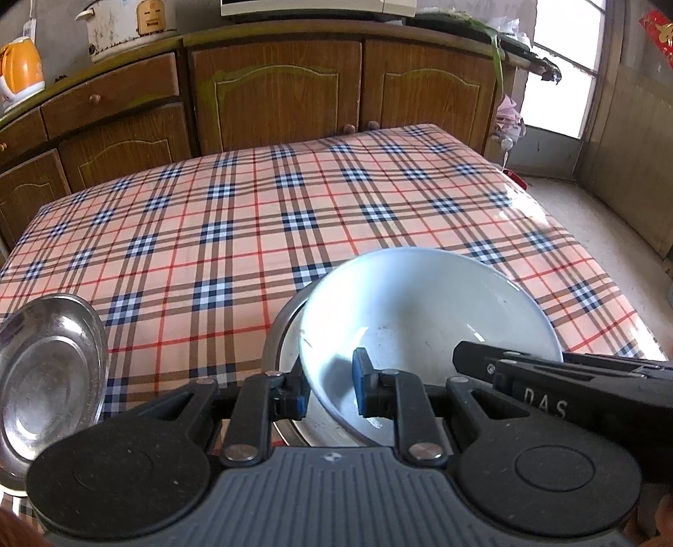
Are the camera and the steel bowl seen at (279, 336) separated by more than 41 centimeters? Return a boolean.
false
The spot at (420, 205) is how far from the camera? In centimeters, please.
40.6
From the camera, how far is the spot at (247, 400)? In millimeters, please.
84
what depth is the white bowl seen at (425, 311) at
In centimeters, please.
18.3
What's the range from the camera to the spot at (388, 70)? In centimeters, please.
57.8
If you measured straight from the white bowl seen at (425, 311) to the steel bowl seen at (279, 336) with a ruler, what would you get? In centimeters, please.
9.2
